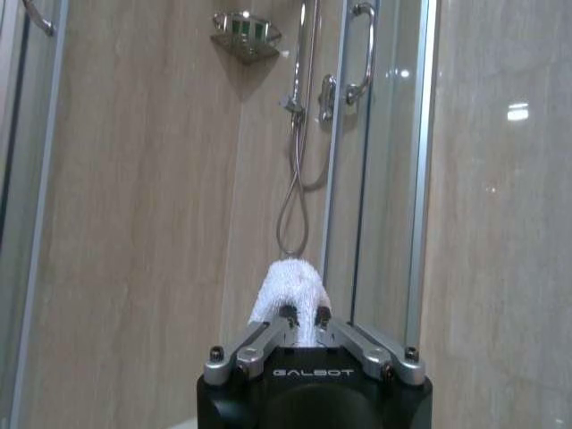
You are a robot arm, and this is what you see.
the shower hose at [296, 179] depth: 45.7 inches
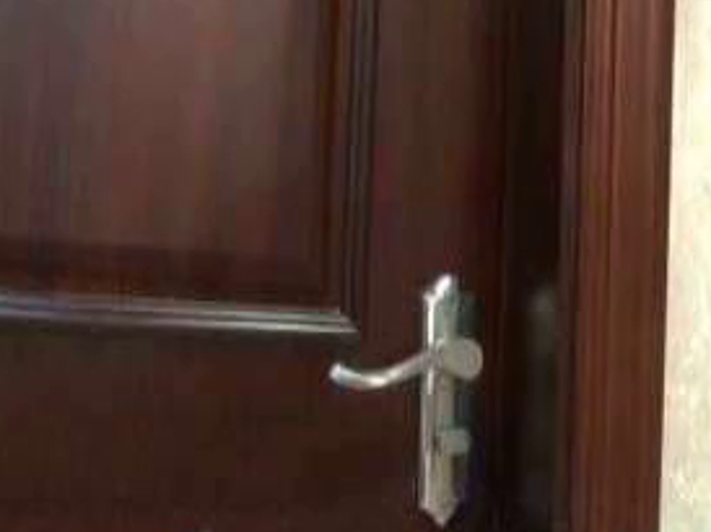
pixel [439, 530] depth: 26.5 inches
